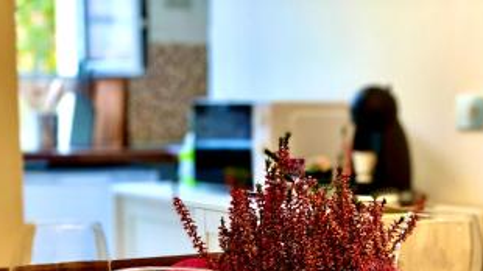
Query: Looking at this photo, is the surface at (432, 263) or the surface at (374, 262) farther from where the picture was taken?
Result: surface at (432, 263)
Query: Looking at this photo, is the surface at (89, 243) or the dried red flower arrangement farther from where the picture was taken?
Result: surface at (89, 243)
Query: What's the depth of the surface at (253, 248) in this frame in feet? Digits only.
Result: 4.9
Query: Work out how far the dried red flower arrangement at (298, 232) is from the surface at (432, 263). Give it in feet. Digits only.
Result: 1.3
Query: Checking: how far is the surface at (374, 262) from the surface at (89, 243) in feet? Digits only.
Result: 1.3
